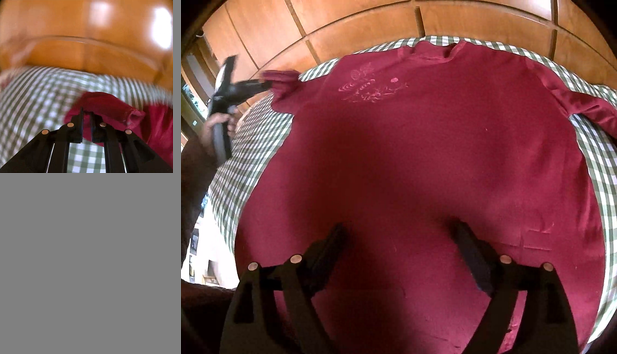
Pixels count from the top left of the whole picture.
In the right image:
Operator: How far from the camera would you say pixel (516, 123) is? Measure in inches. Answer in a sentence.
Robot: Along the camera's viewing axis, pixel (516, 123) is 5.0 in out.
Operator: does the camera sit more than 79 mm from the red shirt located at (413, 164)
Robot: Yes
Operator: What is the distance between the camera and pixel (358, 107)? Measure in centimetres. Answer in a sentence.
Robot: Pixel (358, 107) appears at a camera distance of 18.7 cm.
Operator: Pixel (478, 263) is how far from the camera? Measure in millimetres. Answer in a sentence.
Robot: Measured from the camera, pixel (478, 263) is 72 mm away.
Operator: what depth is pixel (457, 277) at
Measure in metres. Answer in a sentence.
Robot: The estimated depth of pixel (457, 277) from the camera is 0.090 m.
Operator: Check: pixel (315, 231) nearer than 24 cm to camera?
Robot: Yes
